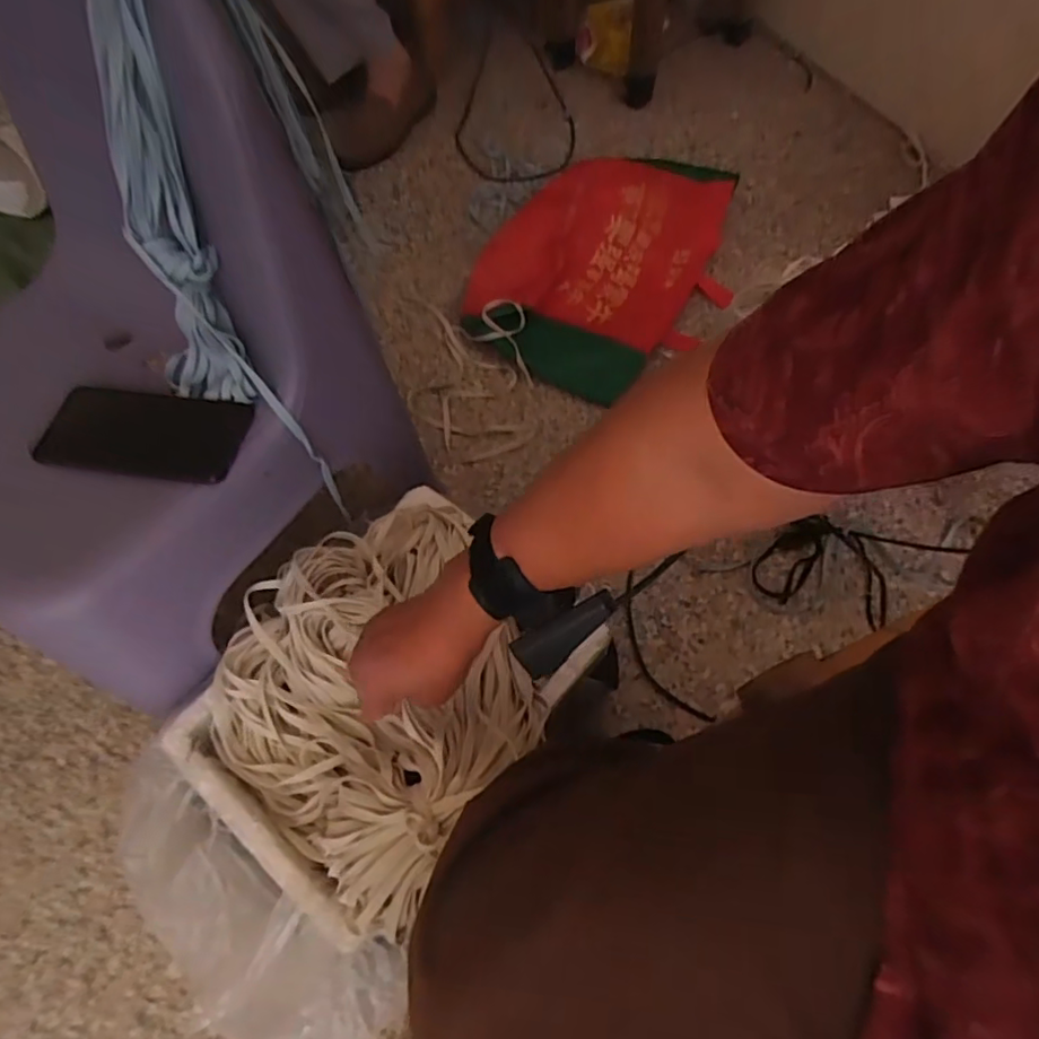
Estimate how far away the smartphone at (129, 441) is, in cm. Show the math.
Edges: (48, 424), (241, 447)
Real size across the line of sight ~ 15.8 cm
Size in the image = sqrt((241 - 48)**2 + (447 - 424)**2) = 194 px
Focal length ~ 670 px
Depth = focal length * real size / size in the image = 670 * 15.8 / 194 = 54.6 cm
